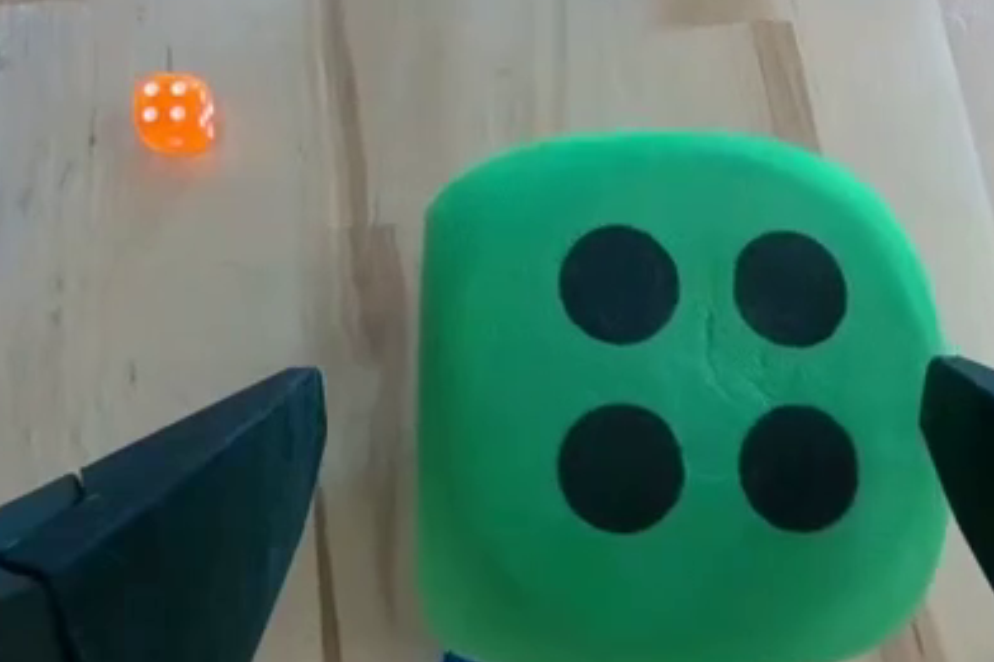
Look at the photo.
Prompt: In a photo editor, should I drag the orange die @ 173,107 right or left to bring it horizontally closer to the green die @ 685,513?
Response: right

Prompt: In image pixel coordinates, with x growing rightward, does the orange die @ 173,107 have a larger x value than the green die @ 685,513?
Response: no

Prompt: Turn the image upside down: which of the green die @ 685,513 or the orange die @ 173,107 would now appear lower?
Response: the orange die

Prompt: If y coordinates were measured upward from the bottom edge of the photo, which of the green die @ 685,513 or the orange die @ 173,107 would have the smaller y?
Response: the green die

